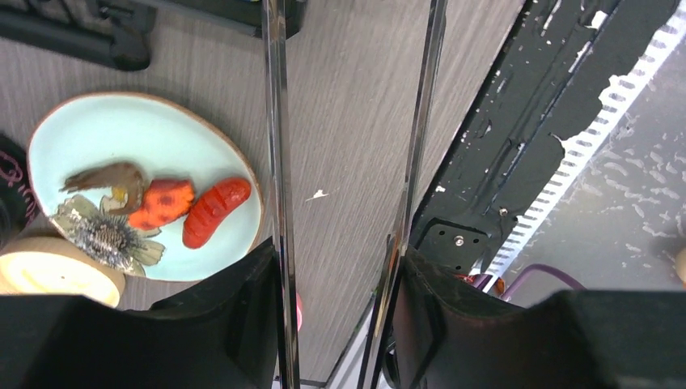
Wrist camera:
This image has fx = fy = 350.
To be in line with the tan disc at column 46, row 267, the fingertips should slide 303 mm to the left.
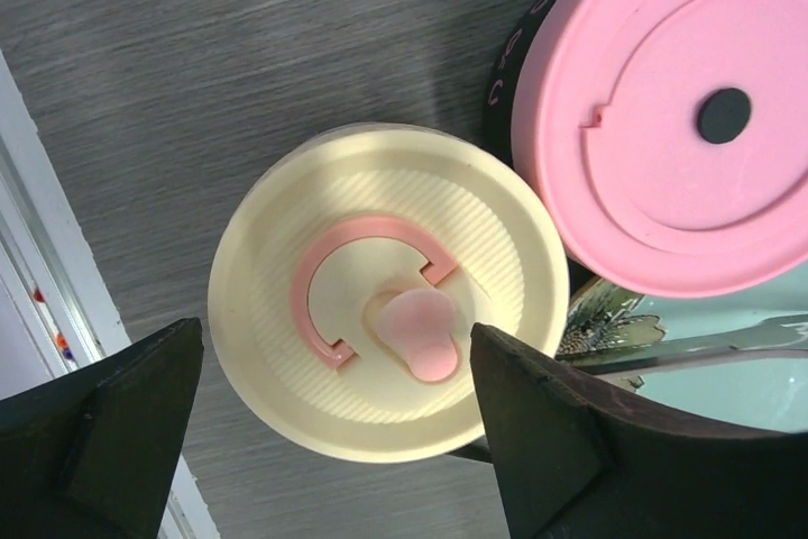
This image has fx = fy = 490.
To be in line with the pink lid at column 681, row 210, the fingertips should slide 115 mm to the right.
